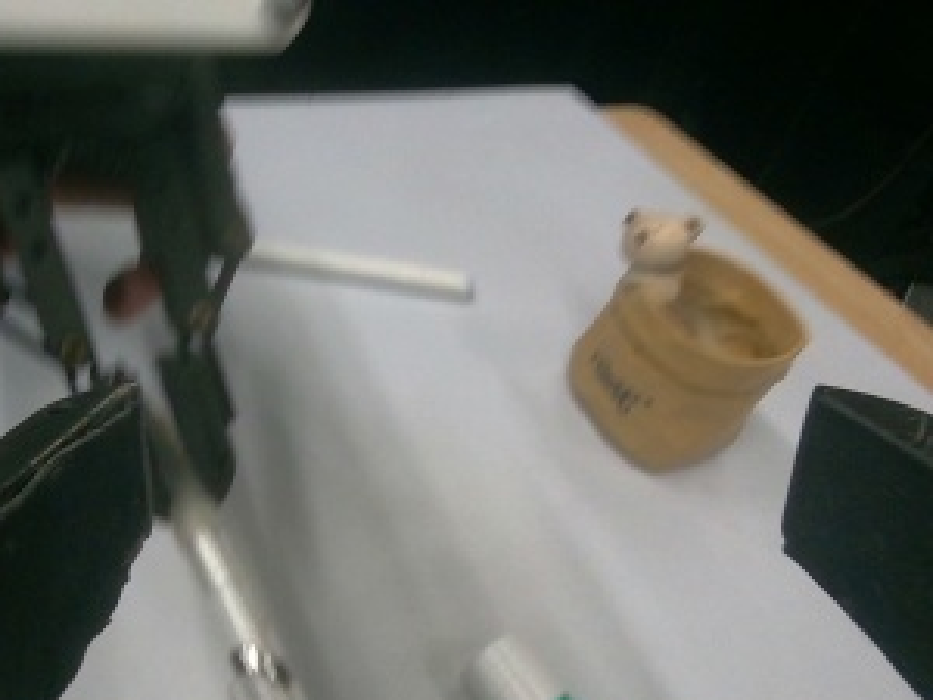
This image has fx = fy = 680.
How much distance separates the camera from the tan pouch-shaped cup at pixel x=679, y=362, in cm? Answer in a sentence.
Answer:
The range from the camera to the tan pouch-shaped cup at pixel x=679, y=362 is 27.1 centimetres.
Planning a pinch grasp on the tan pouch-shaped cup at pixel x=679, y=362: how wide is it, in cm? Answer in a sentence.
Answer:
Side to side, the width of the tan pouch-shaped cup at pixel x=679, y=362 is about 7.2 centimetres.
